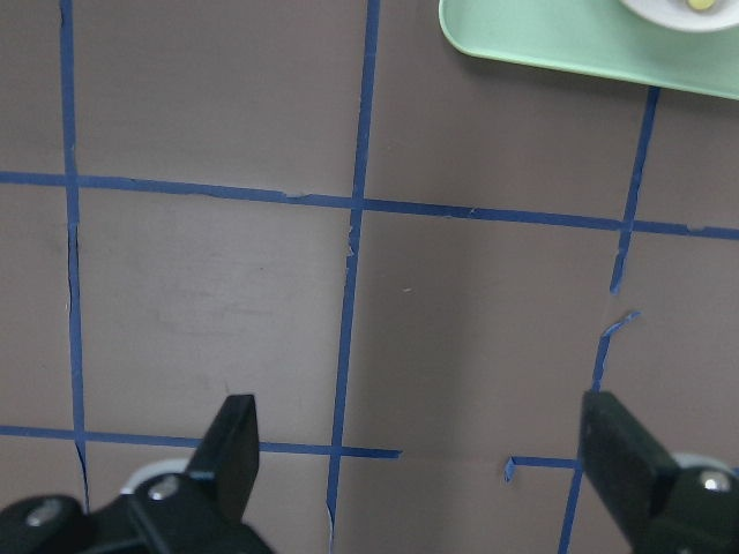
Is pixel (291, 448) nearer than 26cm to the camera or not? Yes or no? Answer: No
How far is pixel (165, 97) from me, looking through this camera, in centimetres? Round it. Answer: 44cm
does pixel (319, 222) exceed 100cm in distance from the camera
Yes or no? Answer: No
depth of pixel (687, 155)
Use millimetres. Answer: 467mm
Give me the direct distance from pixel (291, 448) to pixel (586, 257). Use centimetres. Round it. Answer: 32cm
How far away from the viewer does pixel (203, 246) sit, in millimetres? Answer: 466mm
